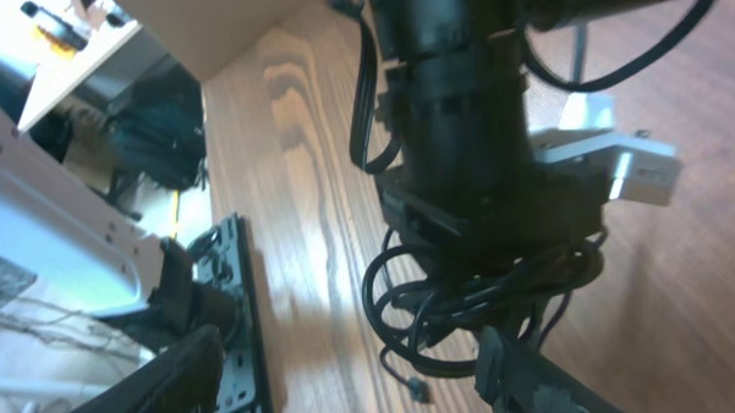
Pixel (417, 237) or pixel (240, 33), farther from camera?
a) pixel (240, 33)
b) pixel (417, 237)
a) pixel (240, 33)
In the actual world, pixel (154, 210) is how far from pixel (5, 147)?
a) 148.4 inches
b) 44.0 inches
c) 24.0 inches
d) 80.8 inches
d) 80.8 inches
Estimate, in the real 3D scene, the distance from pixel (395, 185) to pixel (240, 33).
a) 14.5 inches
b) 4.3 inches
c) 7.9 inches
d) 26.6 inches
d) 26.6 inches
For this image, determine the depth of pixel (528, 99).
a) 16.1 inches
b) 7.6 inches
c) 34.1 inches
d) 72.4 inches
a) 16.1 inches
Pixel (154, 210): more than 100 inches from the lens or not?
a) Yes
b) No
b) No
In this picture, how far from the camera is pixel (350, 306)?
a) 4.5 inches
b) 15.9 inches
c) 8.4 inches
b) 15.9 inches
